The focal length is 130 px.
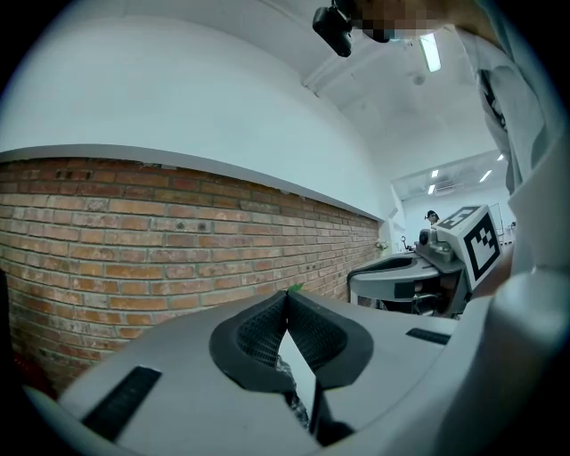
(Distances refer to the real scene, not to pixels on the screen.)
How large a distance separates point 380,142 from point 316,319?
3.24 meters

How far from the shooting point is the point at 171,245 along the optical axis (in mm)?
443

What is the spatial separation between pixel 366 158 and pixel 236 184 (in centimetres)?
225.9

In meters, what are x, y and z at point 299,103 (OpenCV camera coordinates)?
(0.136, -1.096, 0.939)

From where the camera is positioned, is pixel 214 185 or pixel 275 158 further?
pixel 275 158

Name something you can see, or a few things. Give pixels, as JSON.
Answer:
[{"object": "umbrella", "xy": [292, 403]}]

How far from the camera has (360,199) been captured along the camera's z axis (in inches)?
51.43

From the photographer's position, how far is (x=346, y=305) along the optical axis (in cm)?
7.7

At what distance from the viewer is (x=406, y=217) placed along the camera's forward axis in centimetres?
437.3

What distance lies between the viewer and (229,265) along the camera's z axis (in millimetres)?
574

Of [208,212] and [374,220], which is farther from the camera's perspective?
[374,220]

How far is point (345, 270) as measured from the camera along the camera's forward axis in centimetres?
117.7

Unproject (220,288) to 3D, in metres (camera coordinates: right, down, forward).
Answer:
(-0.282, 0.269, 0.535)

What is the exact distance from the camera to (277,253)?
73.6 cm

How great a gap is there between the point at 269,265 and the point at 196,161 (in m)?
0.59

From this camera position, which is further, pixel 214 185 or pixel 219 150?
pixel 214 185

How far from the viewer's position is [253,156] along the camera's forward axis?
0.57 meters

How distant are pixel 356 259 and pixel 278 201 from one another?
3.721ft
